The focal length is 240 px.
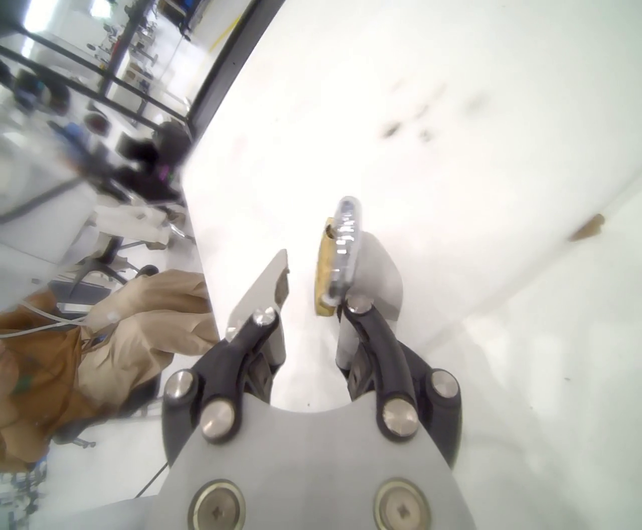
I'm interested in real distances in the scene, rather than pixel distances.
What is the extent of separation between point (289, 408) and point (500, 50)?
0.25m

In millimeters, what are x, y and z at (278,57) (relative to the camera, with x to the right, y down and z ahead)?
(-48, -235, 278)

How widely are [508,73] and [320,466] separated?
0.607 ft

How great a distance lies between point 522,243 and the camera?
0.10 meters

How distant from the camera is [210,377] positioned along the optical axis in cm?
6.6

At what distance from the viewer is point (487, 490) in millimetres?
91

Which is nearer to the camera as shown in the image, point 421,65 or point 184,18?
point 421,65

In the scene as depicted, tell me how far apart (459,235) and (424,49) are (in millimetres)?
130

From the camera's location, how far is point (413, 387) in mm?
65

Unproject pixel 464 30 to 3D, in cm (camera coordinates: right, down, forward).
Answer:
(8.9, -13.6, 13.5)

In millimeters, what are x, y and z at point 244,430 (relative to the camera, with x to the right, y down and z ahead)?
(-19, 46, 60)

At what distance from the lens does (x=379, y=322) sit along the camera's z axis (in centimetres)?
7.9

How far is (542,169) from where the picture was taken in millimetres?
101

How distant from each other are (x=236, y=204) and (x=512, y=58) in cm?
24.7

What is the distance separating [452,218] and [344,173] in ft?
0.27

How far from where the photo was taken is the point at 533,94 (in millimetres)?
107

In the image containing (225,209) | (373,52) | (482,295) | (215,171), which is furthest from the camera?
(215,171)

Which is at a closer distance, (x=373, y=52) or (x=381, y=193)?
(x=381, y=193)

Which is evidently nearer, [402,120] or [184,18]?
[402,120]

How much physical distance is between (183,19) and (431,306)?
4.33m

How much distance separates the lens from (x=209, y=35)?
94.70 inches

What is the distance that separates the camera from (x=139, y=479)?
117.1 cm

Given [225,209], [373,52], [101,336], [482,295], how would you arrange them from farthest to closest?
1. [101,336]
2. [225,209]
3. [373,52]
4. [482,295]
